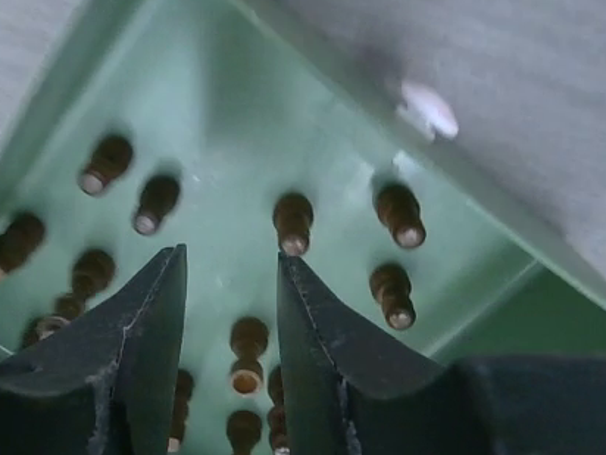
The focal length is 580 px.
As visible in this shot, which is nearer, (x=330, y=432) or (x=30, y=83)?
(x=330, y=432)

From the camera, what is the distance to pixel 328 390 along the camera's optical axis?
6.8cm

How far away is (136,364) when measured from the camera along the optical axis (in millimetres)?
80

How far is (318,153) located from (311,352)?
0.436ft

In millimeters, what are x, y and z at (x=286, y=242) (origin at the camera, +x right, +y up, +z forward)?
(-6, -5, 203)

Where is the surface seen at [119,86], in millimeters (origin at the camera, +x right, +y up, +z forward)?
(-65, 50, 196)

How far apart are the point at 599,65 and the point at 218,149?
13.3 centimetres

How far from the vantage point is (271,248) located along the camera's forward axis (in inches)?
8.94

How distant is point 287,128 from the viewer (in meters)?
0.206

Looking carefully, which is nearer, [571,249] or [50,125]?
[50,125]

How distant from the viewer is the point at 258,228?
0.223 meters

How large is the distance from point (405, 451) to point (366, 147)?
168 millimetres

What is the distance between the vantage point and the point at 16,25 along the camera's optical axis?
0.186 meters

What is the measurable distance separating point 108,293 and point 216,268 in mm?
48

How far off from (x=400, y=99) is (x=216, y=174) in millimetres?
71

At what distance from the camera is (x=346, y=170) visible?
21.4 cm

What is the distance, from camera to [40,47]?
19.0 cm

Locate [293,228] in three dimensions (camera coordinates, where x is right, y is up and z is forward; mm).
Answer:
(-4, 0, 205)

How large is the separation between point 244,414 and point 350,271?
3.37 inches

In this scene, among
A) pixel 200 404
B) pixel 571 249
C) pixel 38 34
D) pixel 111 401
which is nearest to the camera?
pixel 111 401

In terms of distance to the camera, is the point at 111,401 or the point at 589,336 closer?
the point at 111,401

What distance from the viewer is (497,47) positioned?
7.75 inches

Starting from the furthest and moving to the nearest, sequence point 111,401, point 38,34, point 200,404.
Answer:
point 200,404 > point 38,34 > point 111,401
